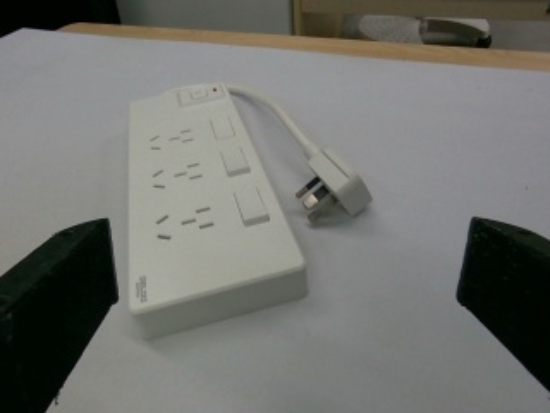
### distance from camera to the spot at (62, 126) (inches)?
13.5 inches

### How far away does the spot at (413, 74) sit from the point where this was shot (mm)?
358 millimetres

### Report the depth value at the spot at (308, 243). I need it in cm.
21.8 centimetres

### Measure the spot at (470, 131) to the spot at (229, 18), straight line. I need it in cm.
148.4 centimetres

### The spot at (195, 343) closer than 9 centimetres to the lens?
no

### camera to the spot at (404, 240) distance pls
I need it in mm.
216 millimetres

